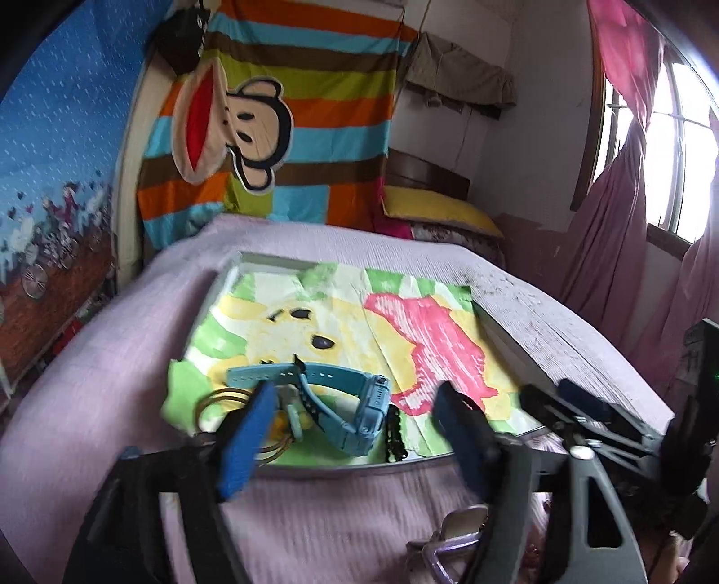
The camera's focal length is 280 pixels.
**The silver clip near (454, 539) is how far from the camera? No need to be exact.**
11 centimetres

**Along the viewing direction, how far away is the metal tray near (508, 342)? No need to be exact.**
33 centimetres

**the spot at pixel (186, 291) vs the spot at pixel (217, 249), which is further away**
the spot at pixel (217, 249)

**How far does the spot at pixel (335, 468) lie from the point of view of this shot? No need to be exact.**
13 centimetres

**between the spot at pixel (385, 87) and the spot at pixel (443, 277) which is further from camera**
the spot at pixel (385, 87)

